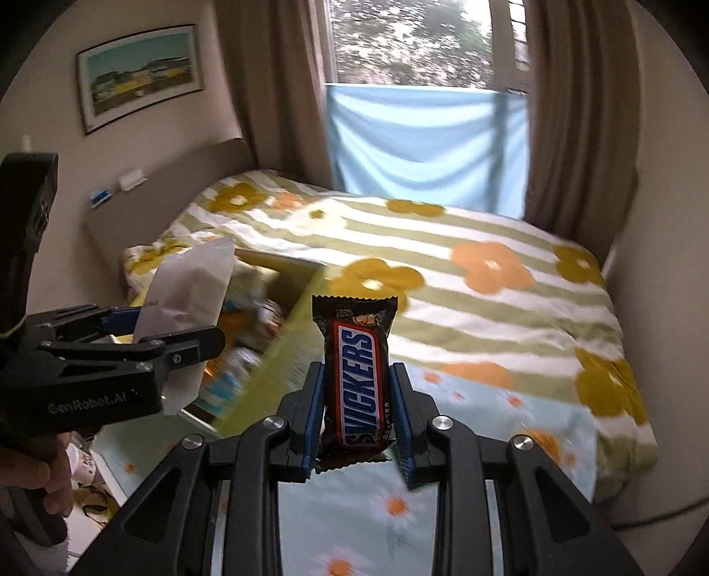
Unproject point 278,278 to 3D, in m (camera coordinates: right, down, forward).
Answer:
(-0.108, -0.035, 0.377)

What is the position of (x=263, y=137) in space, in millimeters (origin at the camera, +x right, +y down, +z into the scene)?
(-514, -930, 1263)

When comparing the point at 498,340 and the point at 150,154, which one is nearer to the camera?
the point at 498,340

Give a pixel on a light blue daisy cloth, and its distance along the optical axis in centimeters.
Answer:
(399, 510), 23.0 centimeters

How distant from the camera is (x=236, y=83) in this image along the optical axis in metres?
1.03

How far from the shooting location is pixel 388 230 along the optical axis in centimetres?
96.4

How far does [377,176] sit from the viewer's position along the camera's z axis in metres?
1.36

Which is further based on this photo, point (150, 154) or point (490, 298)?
point (150, 154)

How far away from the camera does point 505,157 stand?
3.307ft

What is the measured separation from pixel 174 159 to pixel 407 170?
120.6 centimetres

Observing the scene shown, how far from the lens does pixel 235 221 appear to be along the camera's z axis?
104.6cm

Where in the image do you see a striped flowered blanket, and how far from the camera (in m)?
[443, 248], 0.859 m

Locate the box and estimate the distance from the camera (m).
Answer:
[284,350], 0.274 m

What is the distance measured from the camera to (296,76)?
0.98 m

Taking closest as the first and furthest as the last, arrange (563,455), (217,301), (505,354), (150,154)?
(217,301), (563,455), (505,354), (150,154)

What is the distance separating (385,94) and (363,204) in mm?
620

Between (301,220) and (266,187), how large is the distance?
416 millimetres

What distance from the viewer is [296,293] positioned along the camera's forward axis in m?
0.38

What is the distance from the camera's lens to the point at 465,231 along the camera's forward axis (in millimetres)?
908

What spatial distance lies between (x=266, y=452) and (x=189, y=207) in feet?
4.57
